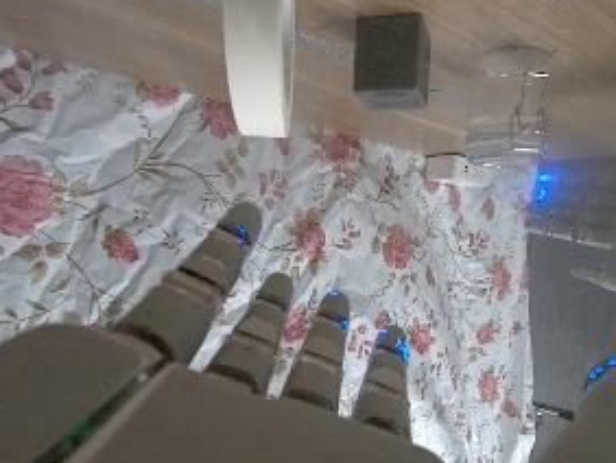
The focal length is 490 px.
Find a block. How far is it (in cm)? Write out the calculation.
Position in the image: (392, 55)
Endpoints: (354, 61), (429, 61)
Size in pixels = 429 − 354 = 75 px
True size ≈ 5.9 cm
Depth = focal length × true size ÷ size in pixels = 490 × 5.9 ÷ 75 = 38.5 cm
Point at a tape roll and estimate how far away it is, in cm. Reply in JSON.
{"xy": [258, 7], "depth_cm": 20.7}
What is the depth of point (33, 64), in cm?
51.3
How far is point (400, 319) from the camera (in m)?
0.892
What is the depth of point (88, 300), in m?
0.573
